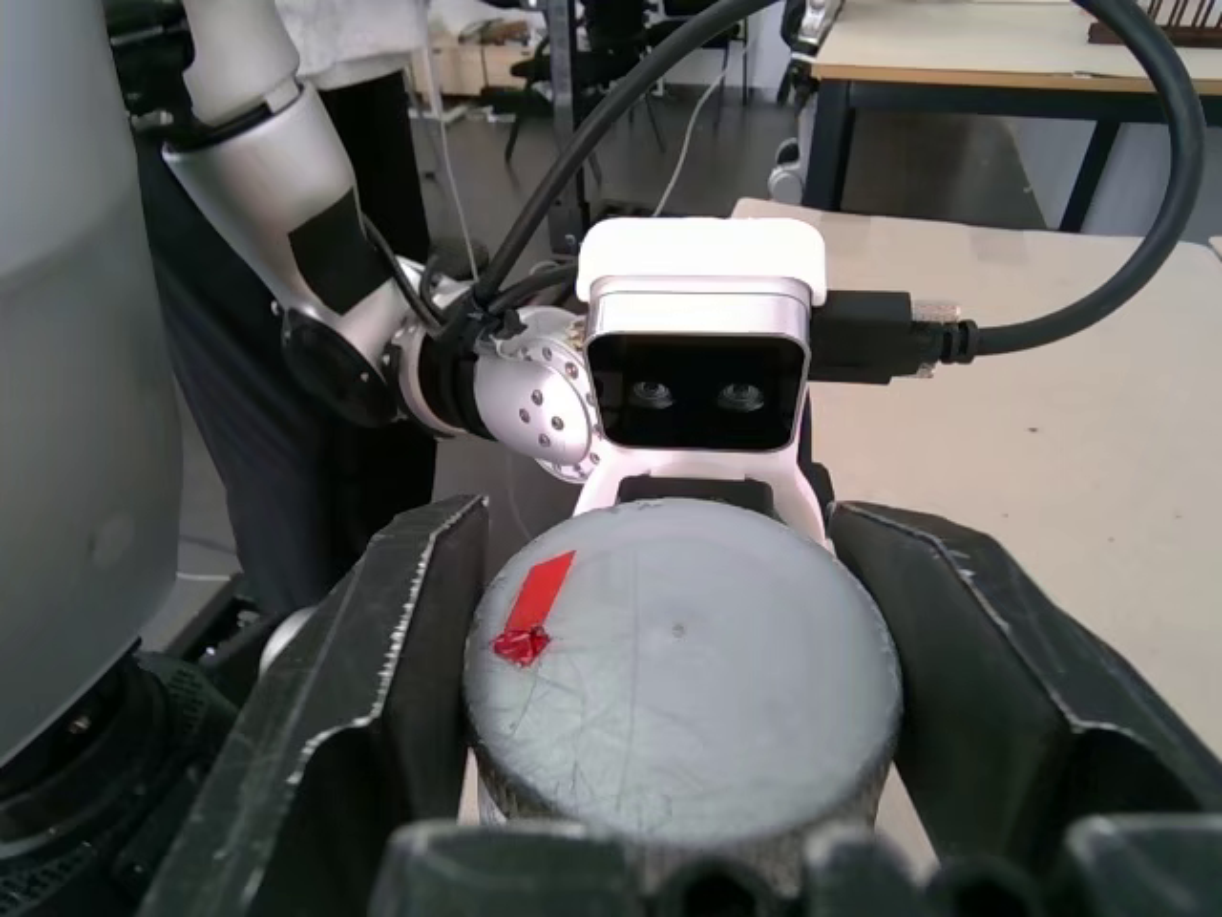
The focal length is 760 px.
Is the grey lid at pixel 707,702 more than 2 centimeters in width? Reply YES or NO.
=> YES
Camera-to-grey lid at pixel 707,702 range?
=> Roughly 7.4 centimeters
